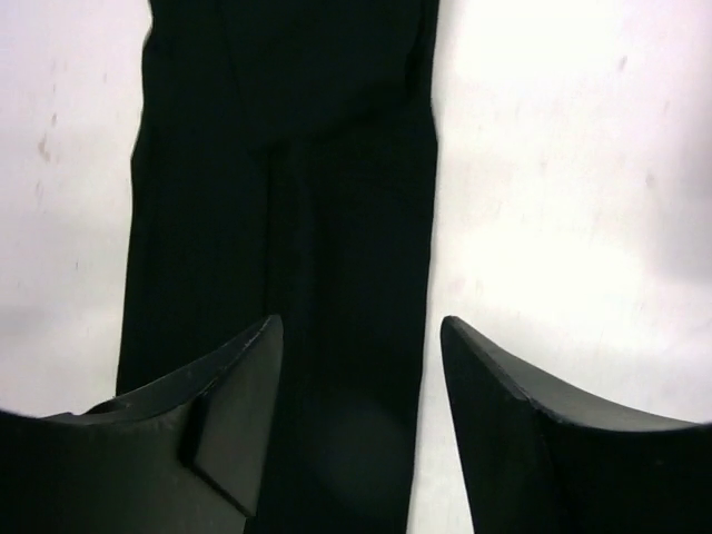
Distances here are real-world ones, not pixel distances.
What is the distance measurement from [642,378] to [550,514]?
0.838 ft

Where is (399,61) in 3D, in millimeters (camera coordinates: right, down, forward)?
(25, -151, 310)

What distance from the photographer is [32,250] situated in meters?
0.43

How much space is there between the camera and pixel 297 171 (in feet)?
1.09

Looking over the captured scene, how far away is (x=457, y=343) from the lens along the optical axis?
0.13 metres

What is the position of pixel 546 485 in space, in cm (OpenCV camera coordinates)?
(2.7, 3.1, 6.4)

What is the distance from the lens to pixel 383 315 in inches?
12.25

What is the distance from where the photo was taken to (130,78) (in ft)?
1.32

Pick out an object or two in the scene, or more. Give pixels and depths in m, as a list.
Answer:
- black t-shirt [290, 167]: 0.336 m

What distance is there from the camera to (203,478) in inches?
3.18

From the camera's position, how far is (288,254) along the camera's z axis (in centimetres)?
33.3

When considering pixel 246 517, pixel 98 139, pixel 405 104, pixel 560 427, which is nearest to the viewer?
pixel 560 427

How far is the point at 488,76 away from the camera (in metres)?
0.31

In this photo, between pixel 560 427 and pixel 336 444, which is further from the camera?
pixel 336 444

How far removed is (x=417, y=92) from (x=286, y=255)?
0.15 m

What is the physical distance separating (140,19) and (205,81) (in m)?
0.11

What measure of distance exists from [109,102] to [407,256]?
327mm

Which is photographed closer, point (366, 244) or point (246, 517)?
point (246, 517)
